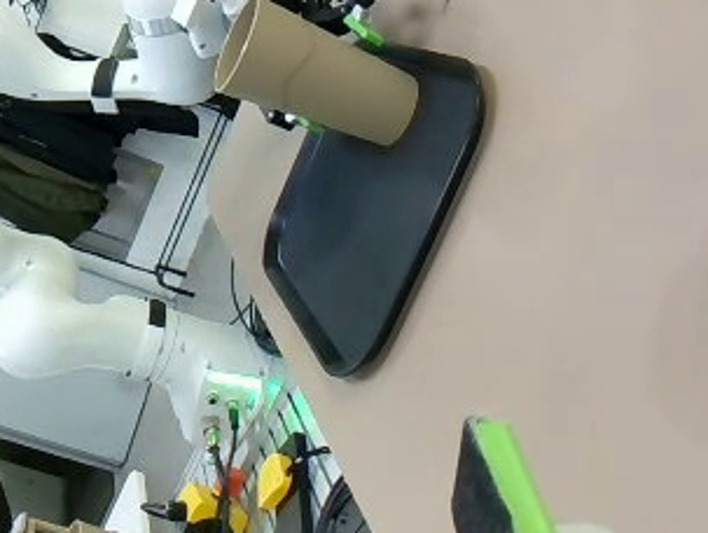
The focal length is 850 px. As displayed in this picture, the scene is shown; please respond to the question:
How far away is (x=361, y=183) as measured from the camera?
74.6 cm

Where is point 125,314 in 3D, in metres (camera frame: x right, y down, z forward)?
(-0.311, 0.068, 1.129)

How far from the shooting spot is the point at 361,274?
0.69 metres

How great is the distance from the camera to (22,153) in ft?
12.97

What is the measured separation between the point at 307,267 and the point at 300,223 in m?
0.07

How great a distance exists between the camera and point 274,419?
110.4 cm

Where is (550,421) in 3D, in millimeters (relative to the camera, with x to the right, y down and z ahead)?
(105, 82, 437)

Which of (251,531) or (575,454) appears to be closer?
(575,454)

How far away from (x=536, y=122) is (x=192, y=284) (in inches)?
163.43

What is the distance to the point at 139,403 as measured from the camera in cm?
465.1

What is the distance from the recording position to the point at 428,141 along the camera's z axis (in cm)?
65.5

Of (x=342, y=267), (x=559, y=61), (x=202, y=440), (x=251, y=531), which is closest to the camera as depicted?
(x=559, y=61)

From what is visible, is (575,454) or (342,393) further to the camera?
(342,393)

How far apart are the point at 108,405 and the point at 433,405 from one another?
436.3 centimetres

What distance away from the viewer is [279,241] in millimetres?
885

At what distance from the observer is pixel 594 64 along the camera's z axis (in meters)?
0.49

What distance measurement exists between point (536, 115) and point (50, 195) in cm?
381.4

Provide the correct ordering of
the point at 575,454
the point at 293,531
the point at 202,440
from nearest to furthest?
the point at 575,454 < the point at 293,531 < the point at 202,440

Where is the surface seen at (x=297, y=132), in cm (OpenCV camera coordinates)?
(-6.3, -15.5, 96.8)

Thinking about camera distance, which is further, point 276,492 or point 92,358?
point 92,358

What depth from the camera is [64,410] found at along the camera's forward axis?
14.883 feet

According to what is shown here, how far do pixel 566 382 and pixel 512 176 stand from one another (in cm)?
15.9

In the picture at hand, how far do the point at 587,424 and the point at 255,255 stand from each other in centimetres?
60.3
